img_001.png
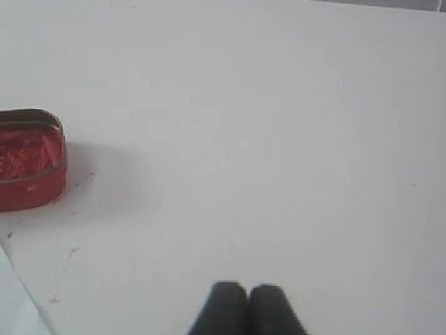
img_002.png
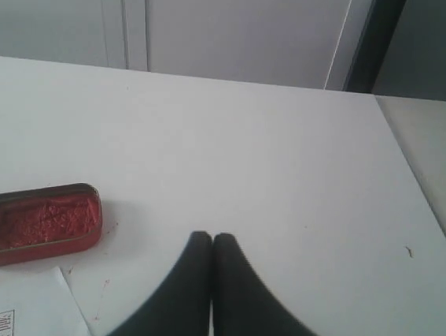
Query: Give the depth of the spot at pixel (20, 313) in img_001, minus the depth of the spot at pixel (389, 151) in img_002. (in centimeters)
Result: -24.8
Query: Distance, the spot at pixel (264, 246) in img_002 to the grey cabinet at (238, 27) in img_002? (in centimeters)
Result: 53.2
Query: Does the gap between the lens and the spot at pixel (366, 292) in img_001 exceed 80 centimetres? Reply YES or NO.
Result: NO
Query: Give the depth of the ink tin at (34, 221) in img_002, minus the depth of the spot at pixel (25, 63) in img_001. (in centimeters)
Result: -13.2
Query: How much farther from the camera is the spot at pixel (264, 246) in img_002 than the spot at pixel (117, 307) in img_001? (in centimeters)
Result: 10.0
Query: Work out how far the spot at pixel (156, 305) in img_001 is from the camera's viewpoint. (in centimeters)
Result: 34.1
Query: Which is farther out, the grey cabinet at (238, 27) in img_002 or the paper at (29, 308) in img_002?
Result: grey cabinet
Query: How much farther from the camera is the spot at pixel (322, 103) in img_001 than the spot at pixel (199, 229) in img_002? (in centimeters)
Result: 7.2
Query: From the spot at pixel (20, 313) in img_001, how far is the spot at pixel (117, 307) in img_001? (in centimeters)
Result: 5.0
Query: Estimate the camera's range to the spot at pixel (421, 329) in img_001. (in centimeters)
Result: 33.3
